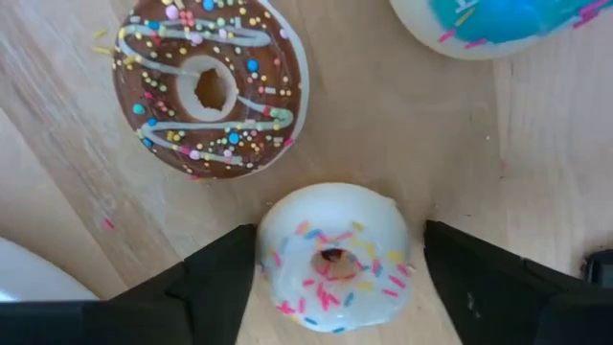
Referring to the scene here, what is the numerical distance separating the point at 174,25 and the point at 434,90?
0.07m

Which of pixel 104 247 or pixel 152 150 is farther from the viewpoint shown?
pixel 104 247

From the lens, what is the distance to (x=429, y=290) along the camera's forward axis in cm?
12.3

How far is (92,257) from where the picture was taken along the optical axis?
0.383ft

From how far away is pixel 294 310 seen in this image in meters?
0.10

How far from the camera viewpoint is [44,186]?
0.10 metres

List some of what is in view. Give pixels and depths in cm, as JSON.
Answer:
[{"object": "chocolate drizzled donut", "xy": [208, 86], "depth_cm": 8.2}, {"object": "tiny white sprinkled donut", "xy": [333, 259], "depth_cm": 9.9}]

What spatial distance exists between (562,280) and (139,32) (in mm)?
105

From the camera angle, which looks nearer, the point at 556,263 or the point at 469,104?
the point at 469,104

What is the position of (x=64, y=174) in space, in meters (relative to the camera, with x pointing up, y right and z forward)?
(0.000, -0.082, 0.103)

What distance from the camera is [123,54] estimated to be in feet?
0.23

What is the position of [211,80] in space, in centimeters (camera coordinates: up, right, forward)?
(2.5, -2.6, 8.2)

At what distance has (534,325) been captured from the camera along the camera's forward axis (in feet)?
0.20

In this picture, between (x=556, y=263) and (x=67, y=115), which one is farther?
(x=556, y=263)

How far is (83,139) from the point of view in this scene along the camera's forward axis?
0.10 meters

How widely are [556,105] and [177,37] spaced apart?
11.0cm

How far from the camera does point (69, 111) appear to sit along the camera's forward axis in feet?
0.31

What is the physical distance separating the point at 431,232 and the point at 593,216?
2.53 inches
